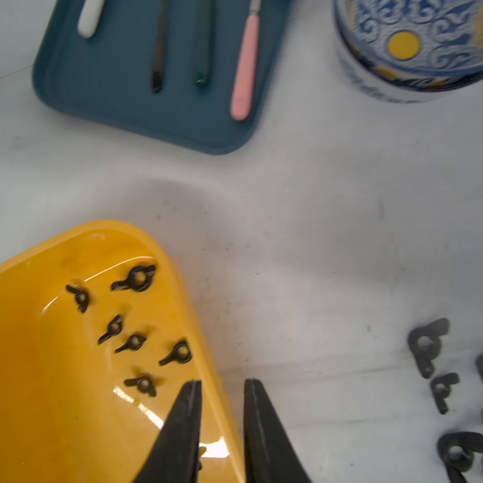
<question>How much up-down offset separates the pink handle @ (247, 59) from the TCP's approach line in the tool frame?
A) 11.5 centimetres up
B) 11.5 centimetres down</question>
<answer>A) 11.5 centimetres up</answer>
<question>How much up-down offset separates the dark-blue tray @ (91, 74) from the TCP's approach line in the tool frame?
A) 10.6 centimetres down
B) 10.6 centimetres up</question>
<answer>B) 10.6 centimetres up</answer>
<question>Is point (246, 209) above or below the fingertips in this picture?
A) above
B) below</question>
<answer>A) above</answer>
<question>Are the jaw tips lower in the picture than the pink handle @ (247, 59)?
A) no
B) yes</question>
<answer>B) yes</answer>
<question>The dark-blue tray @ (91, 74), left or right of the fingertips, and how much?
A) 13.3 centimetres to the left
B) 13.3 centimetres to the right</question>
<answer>A) 13.3 centimetres to the left</answer>
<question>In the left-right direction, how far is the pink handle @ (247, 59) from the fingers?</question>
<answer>1.6 centimetres to the right</answer>
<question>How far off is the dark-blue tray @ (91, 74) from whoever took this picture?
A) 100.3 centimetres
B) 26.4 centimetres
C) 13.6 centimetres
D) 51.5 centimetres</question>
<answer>B) 26.4 centimetres</answer>
